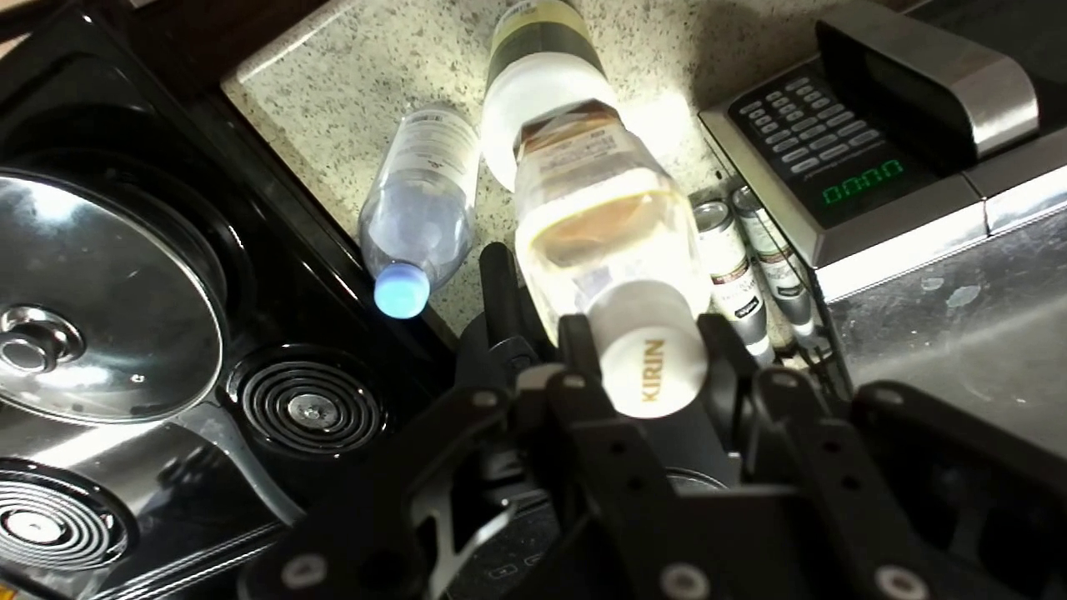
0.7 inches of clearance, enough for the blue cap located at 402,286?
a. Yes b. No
b. No

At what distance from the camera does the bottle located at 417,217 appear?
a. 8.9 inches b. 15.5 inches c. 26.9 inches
b. 15.5 inches

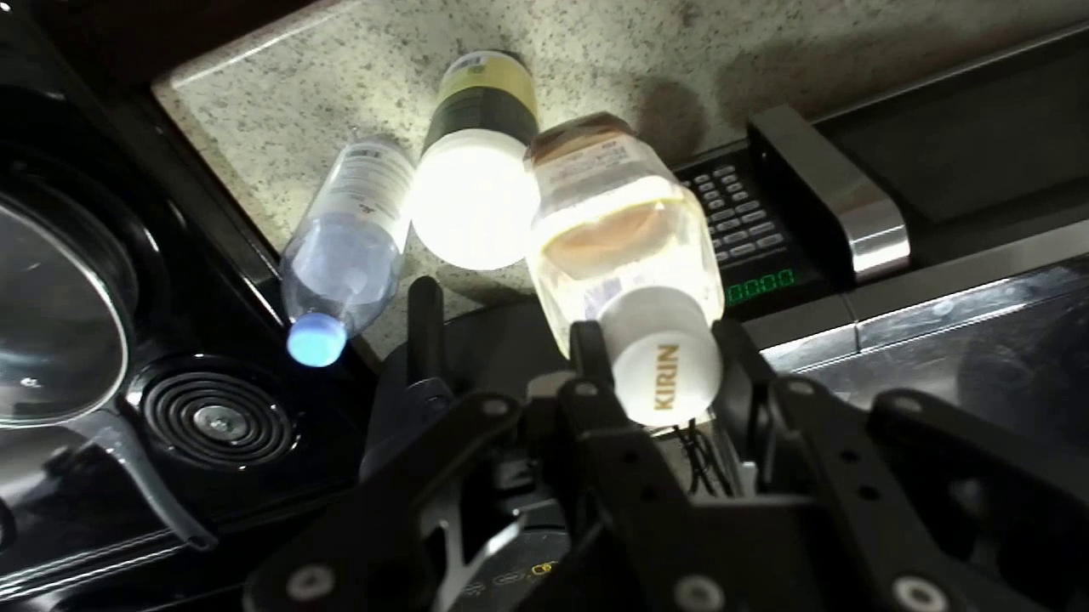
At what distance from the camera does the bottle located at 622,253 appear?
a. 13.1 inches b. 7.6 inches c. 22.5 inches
b. 7.6 inches

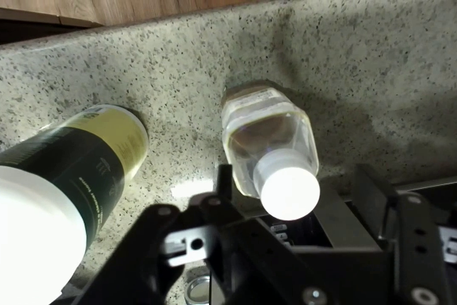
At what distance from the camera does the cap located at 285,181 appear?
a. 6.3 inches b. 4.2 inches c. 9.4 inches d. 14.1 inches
a. 6.3 inches

